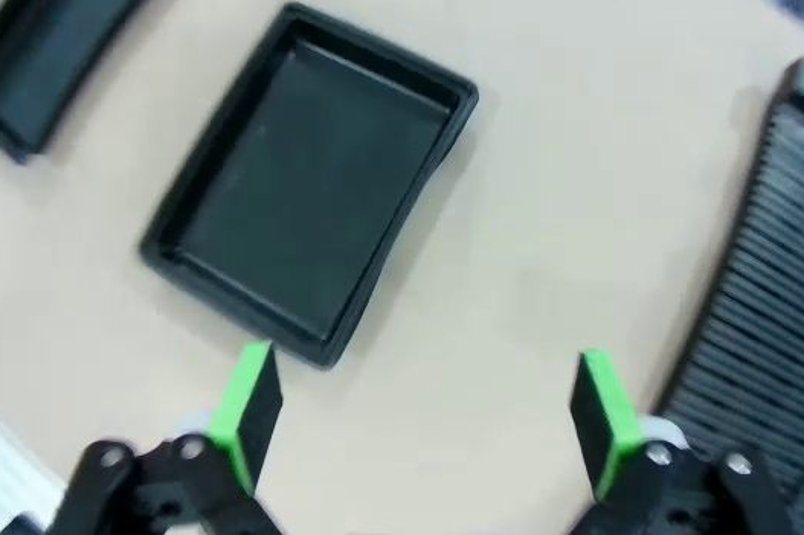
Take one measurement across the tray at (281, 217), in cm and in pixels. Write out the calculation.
Real size: about 18.7 cm
Edges: (231, 316), (379, 39)
Size in pixels = sqrt((379 - 231)^2 + (316 - 39)^2) = 314 px
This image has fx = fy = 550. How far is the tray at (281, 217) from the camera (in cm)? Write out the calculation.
Depth = focal length * real size / size in pixels = 550 * 18.7 / 314 = 32.8 cm
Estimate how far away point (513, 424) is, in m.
0.31
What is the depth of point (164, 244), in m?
0.31
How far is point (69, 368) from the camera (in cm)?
32.0
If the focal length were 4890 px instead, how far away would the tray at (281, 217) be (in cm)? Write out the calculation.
Depth = focal length * real size / size in pixels = 4890 * 18.7 / 314 = 291.2 cm
